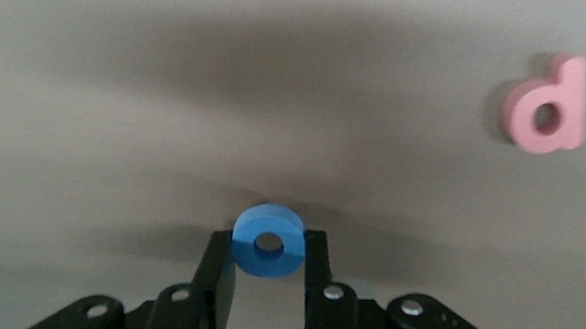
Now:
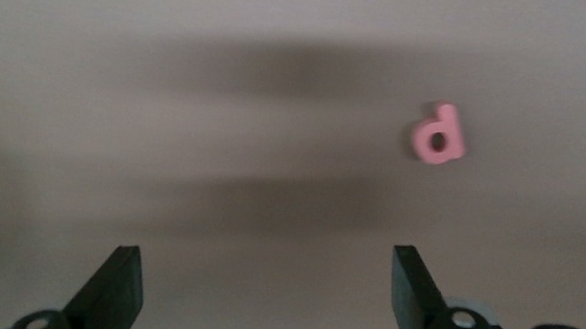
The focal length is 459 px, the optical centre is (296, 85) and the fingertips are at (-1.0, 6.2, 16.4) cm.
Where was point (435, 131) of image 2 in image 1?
[545, 100]
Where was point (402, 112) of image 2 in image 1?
[499, 63]
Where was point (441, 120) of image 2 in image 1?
[558, 83]
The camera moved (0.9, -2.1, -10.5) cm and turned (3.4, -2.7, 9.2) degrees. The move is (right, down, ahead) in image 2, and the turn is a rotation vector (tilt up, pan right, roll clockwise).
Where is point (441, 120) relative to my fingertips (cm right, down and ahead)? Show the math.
Same point in image 1: (558, 83)
Lens distortion: small
Corrected for the turn = (558, 83) rotated by (-3.4, 2.7, -9.2) degrees = (585, 66)
Shift in x = 585 - 441 = 144 px
Pixels from centre = 585 - 296 = 289 px
Depth = (focal length × move right - pixels from centre × move ahead) / shift = (459 × 0.9 - 289 × (-10.5)) / 144 = (413.1 - (-3034.5)) / 144 = 3447.6 / 144 = 23.9 cm
Right of the camera = (x - centre x) × depth / focal length = (441 - 296) × 23.9 / 459 = 7.6 cm
Down from the camera = (y - centre y) × depth / focal length = (120 - 85) × 23.9 / 459 = 1.8 cm
From the fingertips = (right, down, depth) - fingertips = (7.6, 1.8, 23.9) - (-1.0, 6.2, 16.4) = (8.6, -4.4, 7.5) cm
Would closing now pinch that exact spot? no
